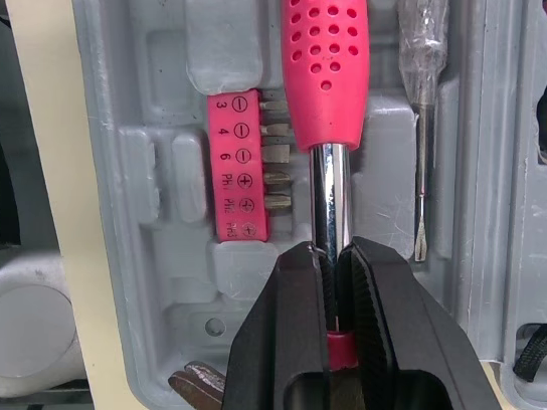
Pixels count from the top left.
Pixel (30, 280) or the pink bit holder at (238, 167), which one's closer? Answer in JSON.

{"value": "pink bit holder at (238, 167)"}

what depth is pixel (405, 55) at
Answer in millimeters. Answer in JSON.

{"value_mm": 119}

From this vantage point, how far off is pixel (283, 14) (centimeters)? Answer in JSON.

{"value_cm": 10.3}

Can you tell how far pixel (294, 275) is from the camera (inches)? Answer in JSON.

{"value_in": 3.0}

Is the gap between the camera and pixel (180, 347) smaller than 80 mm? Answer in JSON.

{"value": false}

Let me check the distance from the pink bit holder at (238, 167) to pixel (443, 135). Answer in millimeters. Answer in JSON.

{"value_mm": 65}

